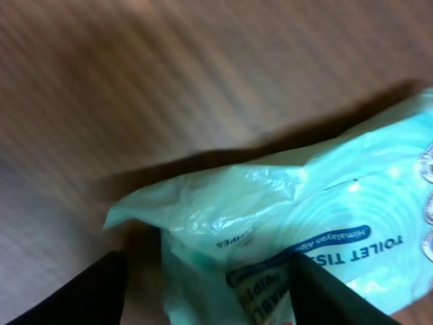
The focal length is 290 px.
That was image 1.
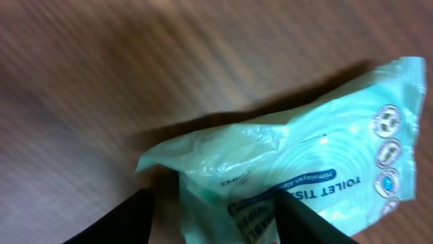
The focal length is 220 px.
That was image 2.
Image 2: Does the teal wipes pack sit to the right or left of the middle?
right

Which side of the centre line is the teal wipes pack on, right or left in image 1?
right

